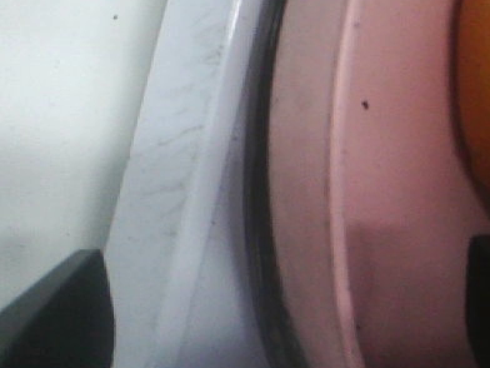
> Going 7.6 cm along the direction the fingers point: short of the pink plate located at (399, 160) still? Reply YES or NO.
NO
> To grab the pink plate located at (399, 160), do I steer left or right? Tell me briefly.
Right!
